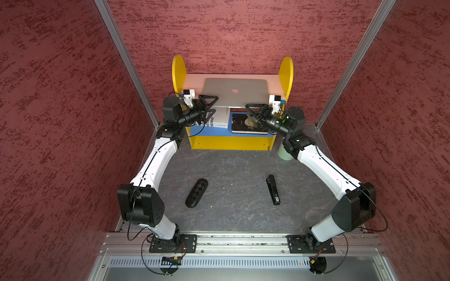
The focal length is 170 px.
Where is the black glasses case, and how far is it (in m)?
(196, 194), 0.868 m
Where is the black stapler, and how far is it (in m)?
(272, 185), 0.898 m
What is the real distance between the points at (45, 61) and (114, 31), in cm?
37.5
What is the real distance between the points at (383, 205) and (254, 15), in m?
1.011
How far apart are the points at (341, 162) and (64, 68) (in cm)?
136.8
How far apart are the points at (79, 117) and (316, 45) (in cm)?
108.9
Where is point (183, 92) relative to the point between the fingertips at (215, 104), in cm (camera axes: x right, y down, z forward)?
-12.9, -4.1, -2.9
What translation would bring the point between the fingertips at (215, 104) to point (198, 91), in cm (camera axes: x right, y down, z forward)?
-8.9, -7.7, 8.1
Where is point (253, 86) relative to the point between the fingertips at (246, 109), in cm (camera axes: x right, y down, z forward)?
4.0, -13.0, 11.1
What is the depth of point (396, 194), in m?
0.685
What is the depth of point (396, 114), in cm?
69.4
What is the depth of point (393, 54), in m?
0.706
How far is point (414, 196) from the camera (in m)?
0.622
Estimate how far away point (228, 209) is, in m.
0.855
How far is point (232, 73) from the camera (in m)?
0.957
